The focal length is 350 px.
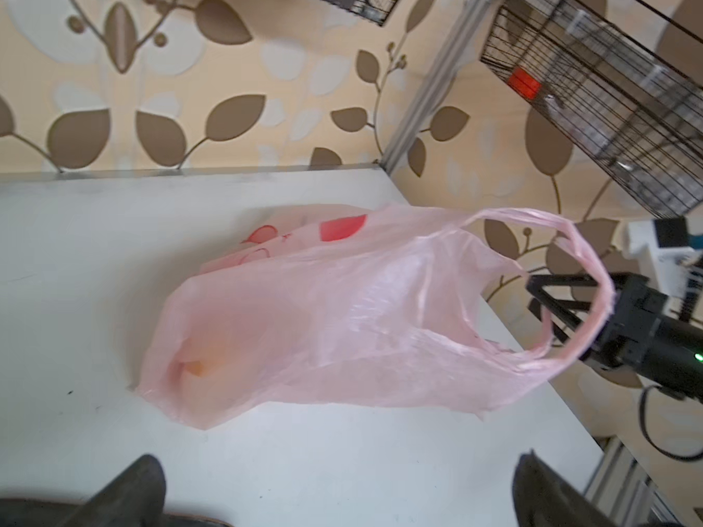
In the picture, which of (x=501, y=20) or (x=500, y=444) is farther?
(x=501, y=20)

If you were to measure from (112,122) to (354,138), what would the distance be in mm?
471

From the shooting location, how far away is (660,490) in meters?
0.62

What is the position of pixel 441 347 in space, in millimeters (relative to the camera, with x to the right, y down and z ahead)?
(58, 52, 227)

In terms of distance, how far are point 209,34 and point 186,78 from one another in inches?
2.59

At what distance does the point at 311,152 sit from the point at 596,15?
519 mm

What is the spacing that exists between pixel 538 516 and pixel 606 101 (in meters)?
0.64

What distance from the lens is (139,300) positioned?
0.41 m

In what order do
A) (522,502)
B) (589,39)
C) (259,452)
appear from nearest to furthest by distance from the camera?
1. (522,502)
2. (259,452)
3. (589,39)

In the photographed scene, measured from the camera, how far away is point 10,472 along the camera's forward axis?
278 millimetres

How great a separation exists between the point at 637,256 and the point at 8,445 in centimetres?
60.6

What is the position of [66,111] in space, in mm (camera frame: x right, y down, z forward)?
(-369, -183, 447)

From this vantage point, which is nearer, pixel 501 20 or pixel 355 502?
pixel 355 502

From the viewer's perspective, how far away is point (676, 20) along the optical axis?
51.6 cm

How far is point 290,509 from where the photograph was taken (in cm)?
35.1

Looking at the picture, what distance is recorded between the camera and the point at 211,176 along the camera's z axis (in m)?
0.60

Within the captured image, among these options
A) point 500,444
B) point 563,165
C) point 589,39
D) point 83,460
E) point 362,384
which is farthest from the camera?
point 563,165

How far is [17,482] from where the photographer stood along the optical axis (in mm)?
276

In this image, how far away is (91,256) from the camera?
42.1cm

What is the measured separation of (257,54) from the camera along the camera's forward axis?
0.54 meters

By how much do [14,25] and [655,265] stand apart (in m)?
0.68

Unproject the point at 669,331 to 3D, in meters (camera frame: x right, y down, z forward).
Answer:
(0.274, 0.055, 0.307)

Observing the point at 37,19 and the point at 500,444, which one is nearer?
the point at 37,19
